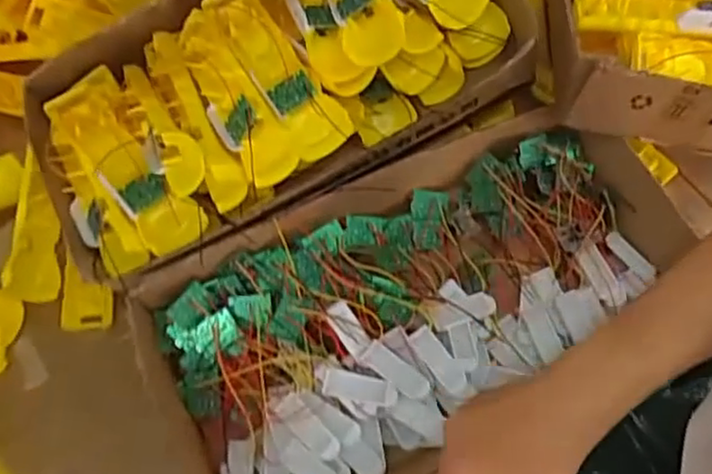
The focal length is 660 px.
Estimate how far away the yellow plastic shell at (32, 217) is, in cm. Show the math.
Edges: (31, 149), (31, 303)
Actual span ≈ 14.1 cm
Span in the image = 303 - 149 = 154 px
Distance = focal length × actual span / span in the image = 660 × 14.1 / 154 = 60.4 cm
